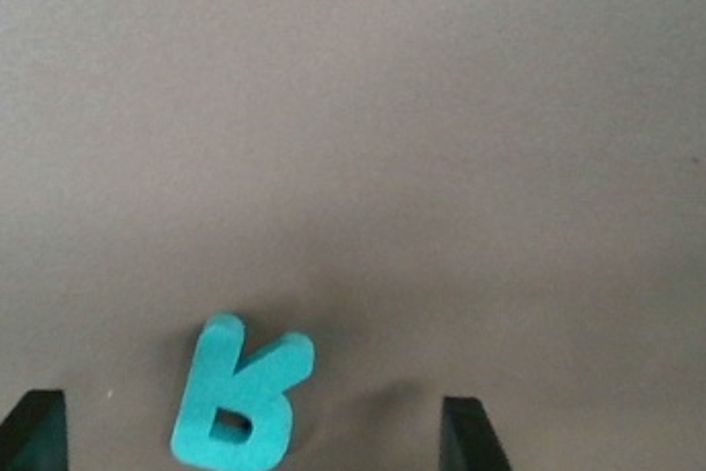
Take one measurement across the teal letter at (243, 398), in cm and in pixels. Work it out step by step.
Real size ≈ 2.3 cm
Edges: (187, 383), (291, 412)
Size in pixels = √((291 - 187)² + (412 - 383)²) = 108 px
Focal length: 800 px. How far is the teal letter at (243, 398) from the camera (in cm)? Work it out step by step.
Distance from the camera = focal length × real size / size in pixels = 800 × 2.3 / 108 = 17.0 cm
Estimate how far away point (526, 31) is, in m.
0.164
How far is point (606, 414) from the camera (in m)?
0.178
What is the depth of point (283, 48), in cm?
16.6
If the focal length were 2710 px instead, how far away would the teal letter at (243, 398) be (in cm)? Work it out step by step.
Distance from the camera = focal length × real size / size in pixels = 2710 × 2.3 / 108 = 57.7 cm
